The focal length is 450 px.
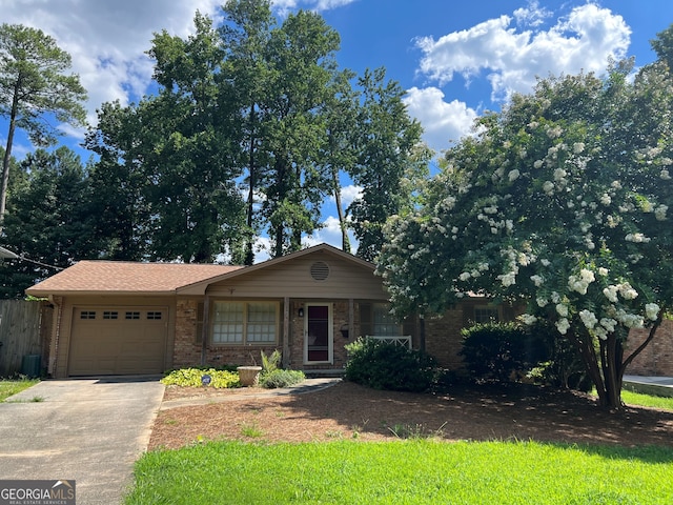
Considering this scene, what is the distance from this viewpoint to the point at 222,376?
1163 cm

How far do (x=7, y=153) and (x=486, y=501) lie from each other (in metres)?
28.5

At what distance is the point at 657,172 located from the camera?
7516 millimetres

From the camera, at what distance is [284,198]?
25.8m

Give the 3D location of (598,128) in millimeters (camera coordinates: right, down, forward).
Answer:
(4888, -2302, 8383)

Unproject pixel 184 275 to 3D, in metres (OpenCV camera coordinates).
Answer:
(-5.02, 0.75, 14.86)

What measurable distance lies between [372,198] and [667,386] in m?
16.9

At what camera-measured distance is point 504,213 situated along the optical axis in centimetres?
802

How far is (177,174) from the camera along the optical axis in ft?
74.6

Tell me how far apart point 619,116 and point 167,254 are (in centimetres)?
2196

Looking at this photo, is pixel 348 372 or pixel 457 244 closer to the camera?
pixel 457 244

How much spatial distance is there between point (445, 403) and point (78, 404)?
276 inches

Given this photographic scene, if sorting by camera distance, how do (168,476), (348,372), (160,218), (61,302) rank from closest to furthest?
(168,476)
(348,372)
(61,302)
(160,218)

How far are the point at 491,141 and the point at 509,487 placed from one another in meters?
6.23

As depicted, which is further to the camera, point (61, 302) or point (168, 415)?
point (61, 302)

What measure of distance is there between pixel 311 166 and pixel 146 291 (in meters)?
15.3

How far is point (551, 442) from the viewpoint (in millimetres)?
6043

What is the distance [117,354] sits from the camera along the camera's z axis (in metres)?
13.1

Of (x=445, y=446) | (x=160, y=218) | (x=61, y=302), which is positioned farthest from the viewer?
(x=160, y=218)

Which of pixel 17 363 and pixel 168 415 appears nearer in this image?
pixel 168 415

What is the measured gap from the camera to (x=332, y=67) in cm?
2995

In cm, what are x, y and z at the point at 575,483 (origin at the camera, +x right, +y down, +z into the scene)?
(226, 218, 426)

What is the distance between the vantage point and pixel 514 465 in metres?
4.78
